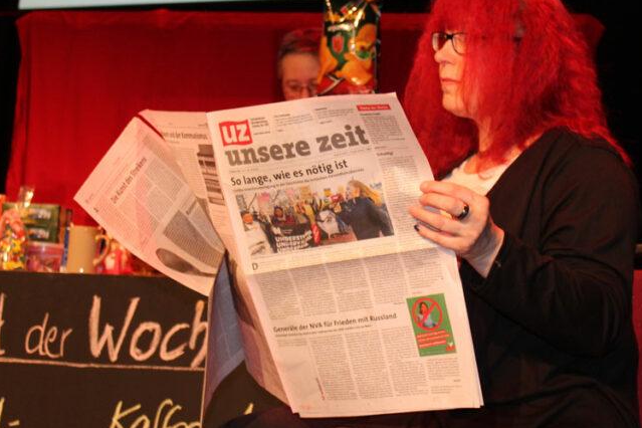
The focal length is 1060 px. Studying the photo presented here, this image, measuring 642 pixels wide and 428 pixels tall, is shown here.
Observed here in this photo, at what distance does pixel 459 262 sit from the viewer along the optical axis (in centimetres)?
118

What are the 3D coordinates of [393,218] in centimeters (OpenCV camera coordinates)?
(8, 0, 113)

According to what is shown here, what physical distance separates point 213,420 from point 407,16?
1826mm

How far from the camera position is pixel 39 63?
374 centimetres

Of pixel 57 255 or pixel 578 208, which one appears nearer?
pixel 578 208

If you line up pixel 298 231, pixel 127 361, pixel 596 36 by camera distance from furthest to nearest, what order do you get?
pixel 596 36, pixel 127 361, pixel 298 231

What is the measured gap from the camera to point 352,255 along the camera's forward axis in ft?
3.78

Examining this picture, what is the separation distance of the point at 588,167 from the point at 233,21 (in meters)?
2.43

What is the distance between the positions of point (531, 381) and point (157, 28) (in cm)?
269

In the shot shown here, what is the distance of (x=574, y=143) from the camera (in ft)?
4.24

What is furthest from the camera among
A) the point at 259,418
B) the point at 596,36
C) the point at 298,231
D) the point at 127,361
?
the point at 596,36

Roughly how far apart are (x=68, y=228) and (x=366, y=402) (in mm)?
1163

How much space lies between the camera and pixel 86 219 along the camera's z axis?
352 centimetres

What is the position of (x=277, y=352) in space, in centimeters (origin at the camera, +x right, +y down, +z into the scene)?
(-5, 16, 126)

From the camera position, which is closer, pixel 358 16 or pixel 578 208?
pixel 578 208

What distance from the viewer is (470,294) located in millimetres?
1265

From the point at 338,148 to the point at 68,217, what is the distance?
125 cm

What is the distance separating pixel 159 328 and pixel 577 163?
900 mm

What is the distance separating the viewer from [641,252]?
1.49 m

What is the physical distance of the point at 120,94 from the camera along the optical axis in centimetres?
367

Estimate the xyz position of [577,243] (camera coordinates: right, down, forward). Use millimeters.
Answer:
(287, 33, 1178)

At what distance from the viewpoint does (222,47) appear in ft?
11.7

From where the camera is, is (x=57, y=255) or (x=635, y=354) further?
(x=57, y=255)
